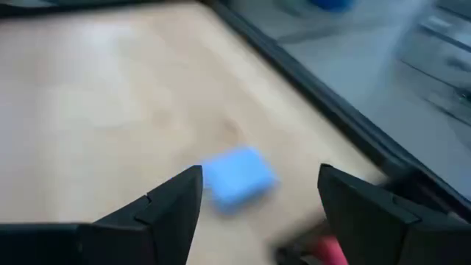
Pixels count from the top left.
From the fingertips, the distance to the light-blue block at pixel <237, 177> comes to 95 mm.
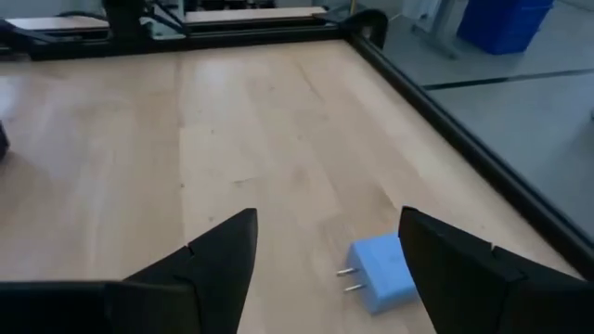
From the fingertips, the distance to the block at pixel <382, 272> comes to 119 mm.
